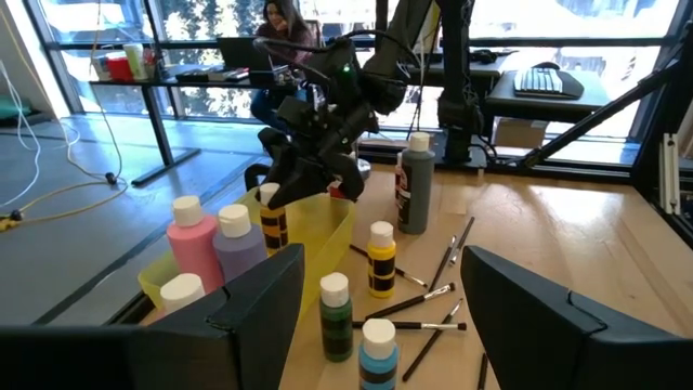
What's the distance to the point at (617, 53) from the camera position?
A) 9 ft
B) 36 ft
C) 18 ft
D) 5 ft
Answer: A
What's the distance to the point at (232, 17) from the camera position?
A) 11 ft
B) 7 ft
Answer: A
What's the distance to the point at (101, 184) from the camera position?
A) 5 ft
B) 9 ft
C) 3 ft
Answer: B
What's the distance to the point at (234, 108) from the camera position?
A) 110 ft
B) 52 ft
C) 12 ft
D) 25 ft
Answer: C
